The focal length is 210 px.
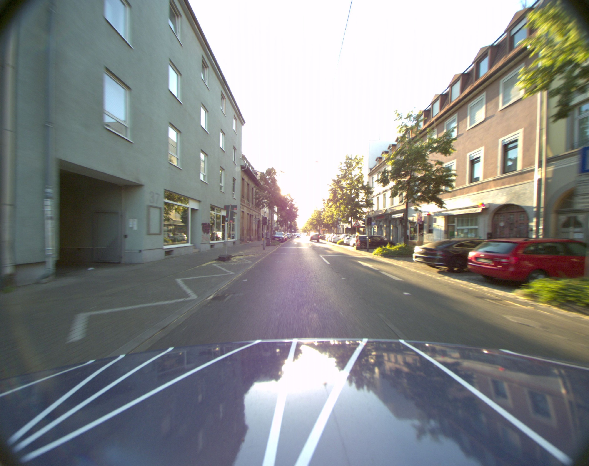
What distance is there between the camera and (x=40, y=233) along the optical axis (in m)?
5.04

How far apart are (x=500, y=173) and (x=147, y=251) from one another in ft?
65.6

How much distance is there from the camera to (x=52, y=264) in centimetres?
531

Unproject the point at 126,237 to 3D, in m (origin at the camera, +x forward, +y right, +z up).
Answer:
(8.32, -6.80, -0.08)

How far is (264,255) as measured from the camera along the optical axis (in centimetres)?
1539

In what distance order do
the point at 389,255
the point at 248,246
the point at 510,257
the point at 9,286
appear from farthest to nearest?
the point at 248,246 > the point at 389,255 > the point at 510,257 > the point at 9,286

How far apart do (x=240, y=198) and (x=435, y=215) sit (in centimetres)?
1888

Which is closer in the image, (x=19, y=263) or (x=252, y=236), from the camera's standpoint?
(x=19, y=263)

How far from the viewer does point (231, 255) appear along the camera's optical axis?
1340cm

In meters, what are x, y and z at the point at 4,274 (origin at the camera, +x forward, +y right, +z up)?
(4.45, -6.26, -0.84)

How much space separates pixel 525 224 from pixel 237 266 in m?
16.0

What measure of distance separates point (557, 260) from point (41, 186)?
13.9 metres

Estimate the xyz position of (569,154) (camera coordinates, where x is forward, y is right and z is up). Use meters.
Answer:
(9.54, 12.64, 3.74)

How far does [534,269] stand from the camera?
19.4 ft

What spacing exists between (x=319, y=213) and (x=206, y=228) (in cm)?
5173

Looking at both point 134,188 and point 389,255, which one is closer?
point 134,188

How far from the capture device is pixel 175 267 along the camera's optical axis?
8762 mm

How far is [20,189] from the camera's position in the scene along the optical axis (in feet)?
15.3

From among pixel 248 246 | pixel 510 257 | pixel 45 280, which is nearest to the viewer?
pixel 45 280

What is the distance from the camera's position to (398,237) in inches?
1079

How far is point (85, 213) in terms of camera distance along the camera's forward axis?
8.33 meters

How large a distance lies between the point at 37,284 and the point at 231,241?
47.7ft

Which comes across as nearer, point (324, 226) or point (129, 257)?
point (129, 257)
